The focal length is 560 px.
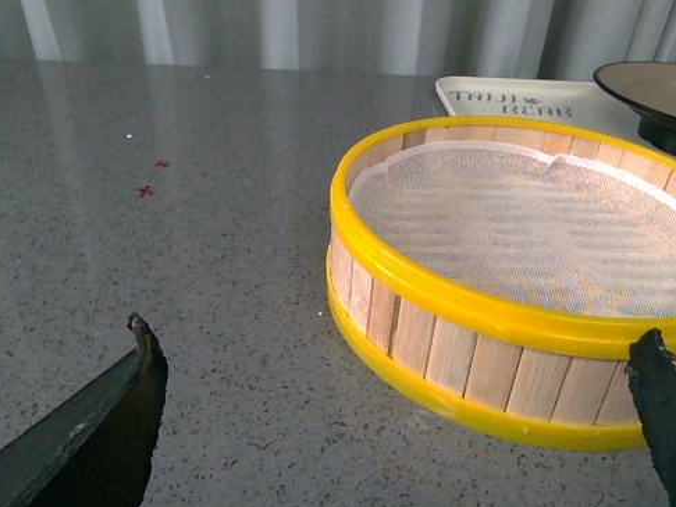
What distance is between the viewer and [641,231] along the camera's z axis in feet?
1.089

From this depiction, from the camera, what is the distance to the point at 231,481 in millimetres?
214

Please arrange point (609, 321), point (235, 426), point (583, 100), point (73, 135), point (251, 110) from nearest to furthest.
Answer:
point (609, 321)
point (235, 426)
point (73, 135)
point (251, 110)
point (583, 100)

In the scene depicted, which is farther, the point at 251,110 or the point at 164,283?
the point at 251,110

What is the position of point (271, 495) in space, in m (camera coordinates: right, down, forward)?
(-0.025, 0.091, 0.211)

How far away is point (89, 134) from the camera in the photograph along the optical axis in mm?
507

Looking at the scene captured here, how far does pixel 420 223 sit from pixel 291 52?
17.51 inches

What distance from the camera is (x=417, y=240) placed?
0.313 meters

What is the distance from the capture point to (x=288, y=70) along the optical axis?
0.712 meters

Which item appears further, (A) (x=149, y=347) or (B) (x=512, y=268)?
(B) (x=512, y=268)

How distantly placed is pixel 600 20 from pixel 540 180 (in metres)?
0.406

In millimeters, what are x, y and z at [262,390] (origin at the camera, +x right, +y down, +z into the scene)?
(-34, 62, 254)

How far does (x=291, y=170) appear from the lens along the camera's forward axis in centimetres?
45.4

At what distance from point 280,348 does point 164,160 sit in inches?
9.87

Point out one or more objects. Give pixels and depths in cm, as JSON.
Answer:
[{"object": "tray", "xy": [511, 95], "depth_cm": 66.4}]

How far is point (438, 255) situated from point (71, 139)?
14.46 inches

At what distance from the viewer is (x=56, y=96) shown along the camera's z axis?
0.599 m

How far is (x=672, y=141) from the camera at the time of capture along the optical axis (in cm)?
49.9
